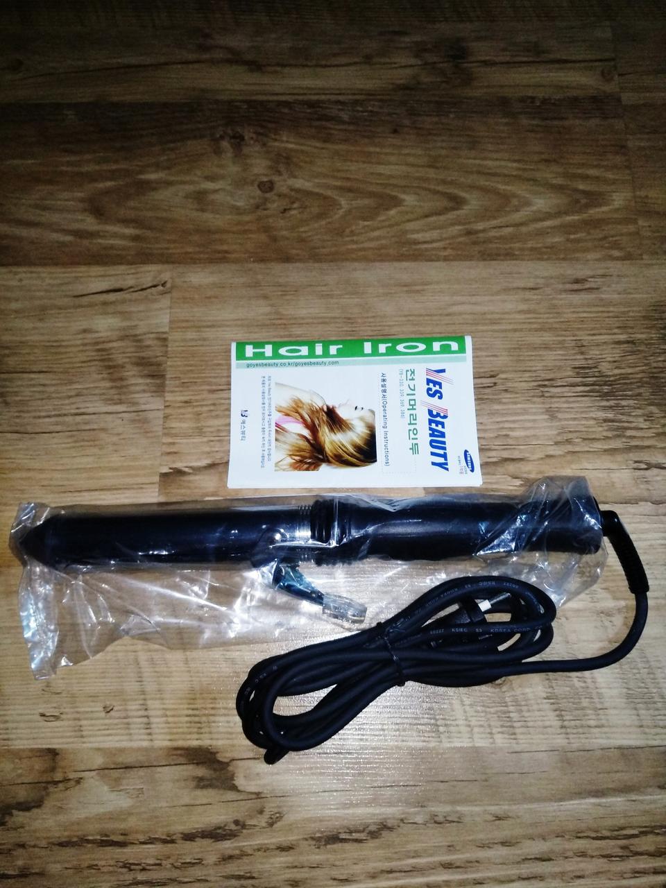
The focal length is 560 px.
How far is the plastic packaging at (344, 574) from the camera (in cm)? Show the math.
Edge pixels: (18, 593), (603, 533)
Actual size ≈ 34.6 cm
Size in the image = √((603 - 18)² + (593 - 533)²) = 588 px
Distance from the camera = focal length · actual size / size in the image = 560 · 34.6 / 588 = 33.0 cm
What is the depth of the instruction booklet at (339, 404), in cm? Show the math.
Edge pixels: (231, 417), (476, 414)
Actual size ≈ 16.1 cm
Size in the image = √((476 - 231)² + (417 - 414)²) = 245 px
Distance from the camera = focal length · actual size / size in the image = 560 · 16.1 / 245 = 36.8 cm
